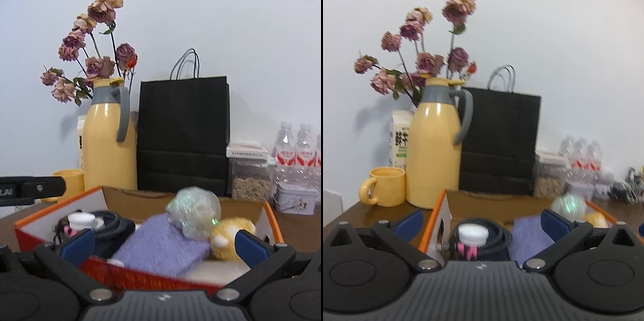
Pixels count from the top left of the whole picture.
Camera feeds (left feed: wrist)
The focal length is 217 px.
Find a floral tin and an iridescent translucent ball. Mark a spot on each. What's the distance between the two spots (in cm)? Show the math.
Floral tin: at (296, 201), depth ≈ 45.8 cm
Iridescent translucent ball: at (194, 213), depth ≈ 24.9 cm
Gap in the image plane ≈ 28.6 cm
Depth gap = 45.8 − 24.9 = 20.9 cm
Total distance = √(gap in the image plane² + depth gap²) = √(28.6² + 20.9²) = 35.4 cm
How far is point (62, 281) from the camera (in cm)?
6.1
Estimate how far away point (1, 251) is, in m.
0.069
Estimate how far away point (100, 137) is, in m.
0.478
